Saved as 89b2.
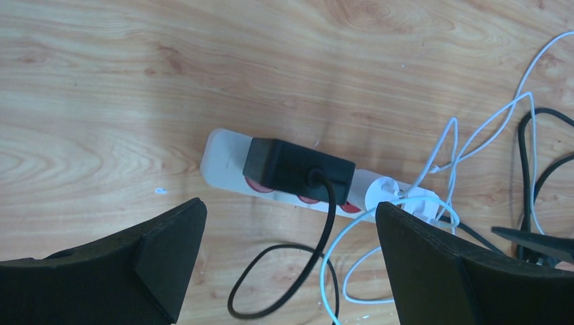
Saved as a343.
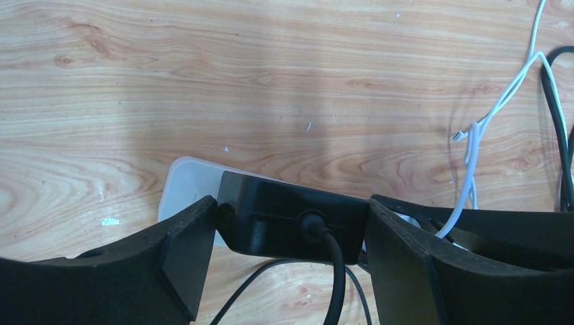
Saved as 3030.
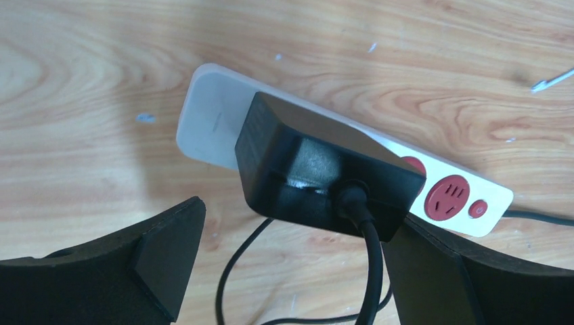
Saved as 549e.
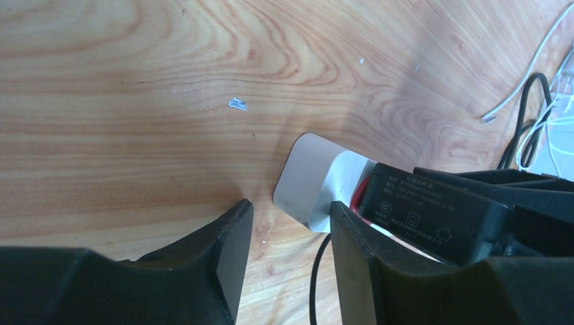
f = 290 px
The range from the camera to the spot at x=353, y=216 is 4.5 inches.
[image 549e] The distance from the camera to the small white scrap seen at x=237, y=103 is 5.0 inches.
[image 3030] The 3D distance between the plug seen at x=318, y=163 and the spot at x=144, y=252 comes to 2.4 inches.
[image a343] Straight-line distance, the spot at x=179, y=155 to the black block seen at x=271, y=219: 3.9 inches.
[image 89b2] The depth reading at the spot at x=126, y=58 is 8.6 inches.
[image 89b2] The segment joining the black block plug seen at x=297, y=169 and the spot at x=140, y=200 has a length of 5.6 inches.
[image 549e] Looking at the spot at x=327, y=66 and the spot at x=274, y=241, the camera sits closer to the spot at x=327, y=66.
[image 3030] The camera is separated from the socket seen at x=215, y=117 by 5.6 inches.
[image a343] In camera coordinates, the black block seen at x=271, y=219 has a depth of 4.7 inches.
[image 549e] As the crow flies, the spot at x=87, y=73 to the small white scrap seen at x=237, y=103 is 2.2 inches.
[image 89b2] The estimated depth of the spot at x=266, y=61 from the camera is 10.0 inches.
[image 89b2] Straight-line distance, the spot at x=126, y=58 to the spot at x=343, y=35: 7.3 inches.
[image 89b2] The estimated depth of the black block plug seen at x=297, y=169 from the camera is 7.1 inches.
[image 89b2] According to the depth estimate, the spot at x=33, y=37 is 7.7 inches from the camera.
